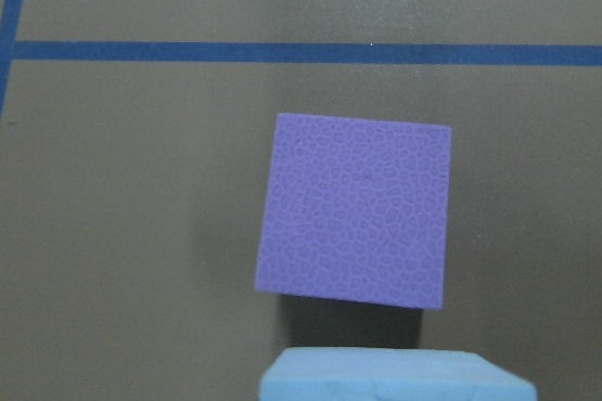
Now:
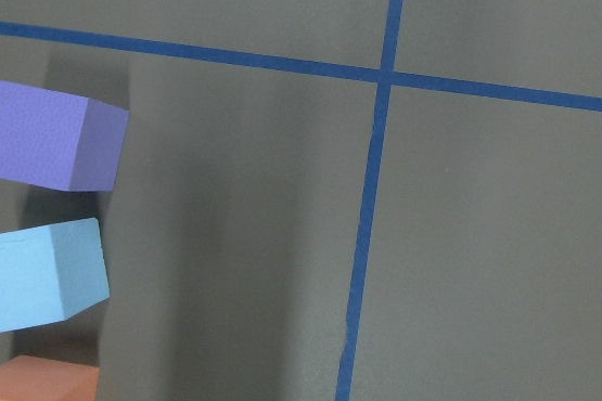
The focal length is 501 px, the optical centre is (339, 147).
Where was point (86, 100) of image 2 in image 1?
[447, 130]
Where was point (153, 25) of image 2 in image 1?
[450, 19]
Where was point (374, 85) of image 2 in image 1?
out of view
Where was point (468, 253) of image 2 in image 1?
out of view
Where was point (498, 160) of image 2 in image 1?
out of view
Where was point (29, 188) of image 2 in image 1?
[282, 304]
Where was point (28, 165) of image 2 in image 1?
[357, 264]
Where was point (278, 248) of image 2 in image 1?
out of view
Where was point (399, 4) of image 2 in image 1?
out of view
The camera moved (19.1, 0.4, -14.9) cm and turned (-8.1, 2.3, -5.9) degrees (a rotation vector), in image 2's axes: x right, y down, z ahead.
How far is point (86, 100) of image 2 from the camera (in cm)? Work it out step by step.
Match in image 1: (447, 130)
Lens distortion: small
With the camera's turn undone = (447, 130) rotated by (8.1, -2.3, 5.9) degrees = (432, 69)
Parallax in x = 432 - 86 = 346 px
Pixels from centre = 432 - 339 = 93 px
Depth = (focal length * move right - pixels from centre * move ahead) / parallax = (501 * 19.1 - 93 * (-14.9)) / 346 = (9569.1 - (-1385.7)) / 346 = 10954.8 / 346 = 31.7 cm
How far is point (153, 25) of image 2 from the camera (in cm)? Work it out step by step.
Match in image 1: (450, 19)
Lens distortion: small
With the camera's turn undone = (450, 19) rotated by (8.1, -2.3, 5.9) degrees = (450, -46)
Parallax in x = 450 - 153 = 297 px
Pixels from centre = 450 - 339 = 111 px
Depth = (focal length * move right - pixels from centre * move ahead) / parallax = (501 * 19.1 - 111 * (-14.9)) / 297 = (9569.1 - (-1653.9)) / 297 = 11223 / 297 = 37.8 cm
